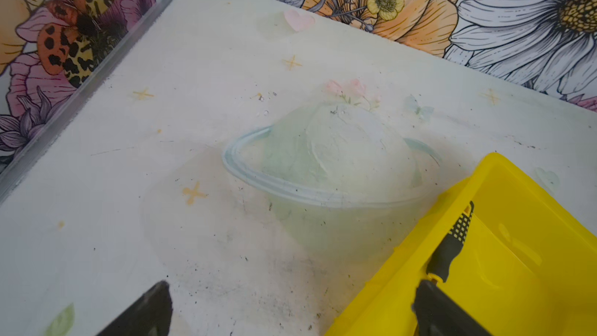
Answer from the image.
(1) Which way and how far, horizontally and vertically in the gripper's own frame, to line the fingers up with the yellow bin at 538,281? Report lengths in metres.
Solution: 0.250m right, then 0.135m down.
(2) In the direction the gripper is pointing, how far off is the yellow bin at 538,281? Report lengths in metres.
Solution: About 0.112m.
